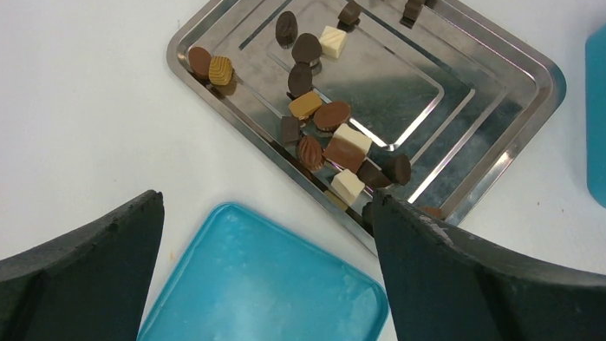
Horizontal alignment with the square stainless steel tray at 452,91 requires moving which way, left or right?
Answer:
right
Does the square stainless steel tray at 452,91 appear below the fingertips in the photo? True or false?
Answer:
false
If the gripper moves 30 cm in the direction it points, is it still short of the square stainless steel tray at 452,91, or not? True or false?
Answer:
false
